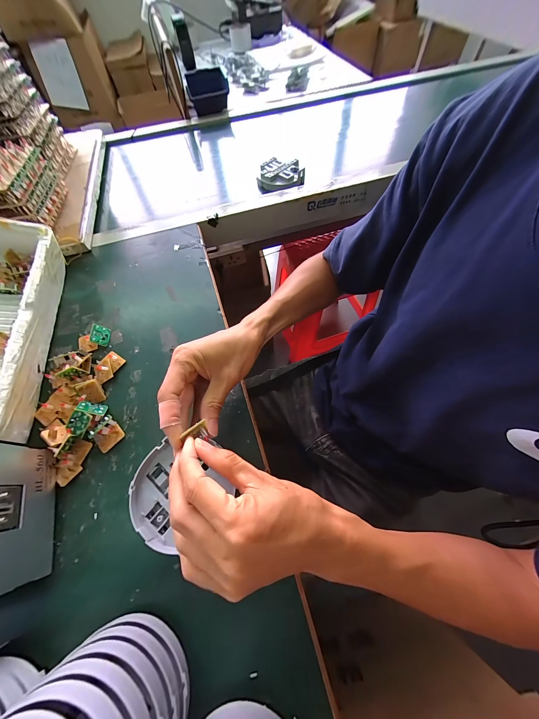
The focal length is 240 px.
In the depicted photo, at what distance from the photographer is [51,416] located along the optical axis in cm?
30.1

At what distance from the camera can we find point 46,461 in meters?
0.26

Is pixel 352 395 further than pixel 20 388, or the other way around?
pixel 352 395

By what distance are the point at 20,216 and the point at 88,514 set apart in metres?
0.47

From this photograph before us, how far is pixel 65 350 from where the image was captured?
0.35 metres

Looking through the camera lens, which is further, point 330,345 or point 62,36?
point 62,36

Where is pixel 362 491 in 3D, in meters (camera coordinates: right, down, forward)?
(0.166, 0.235, 0.421)

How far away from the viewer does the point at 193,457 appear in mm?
180

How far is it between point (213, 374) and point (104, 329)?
0.765 ft

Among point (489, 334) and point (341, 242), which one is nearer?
point (489, 334)

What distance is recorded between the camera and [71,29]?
1.20m

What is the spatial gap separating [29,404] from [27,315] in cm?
11.1

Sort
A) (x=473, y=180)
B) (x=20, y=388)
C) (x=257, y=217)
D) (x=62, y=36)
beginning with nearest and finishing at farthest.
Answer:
(x=473, y=180) → (x=20, y=388) → (x=257, y=217) → (x=62, y=36)

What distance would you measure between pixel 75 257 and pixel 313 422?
0.55 metres

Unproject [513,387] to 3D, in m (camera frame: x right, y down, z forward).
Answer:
(0.193, 0.022, 0.187)

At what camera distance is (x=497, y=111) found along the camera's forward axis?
0.17m

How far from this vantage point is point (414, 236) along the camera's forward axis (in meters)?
0.24

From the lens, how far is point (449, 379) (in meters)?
0.23

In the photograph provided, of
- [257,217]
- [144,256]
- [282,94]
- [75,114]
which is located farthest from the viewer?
[75,114]

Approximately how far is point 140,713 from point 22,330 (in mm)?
364

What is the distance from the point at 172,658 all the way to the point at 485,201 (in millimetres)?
435

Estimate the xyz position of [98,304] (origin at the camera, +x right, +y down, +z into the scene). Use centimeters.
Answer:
(-27.9, -9.0, 38.6)

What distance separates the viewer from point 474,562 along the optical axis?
212 millimetres
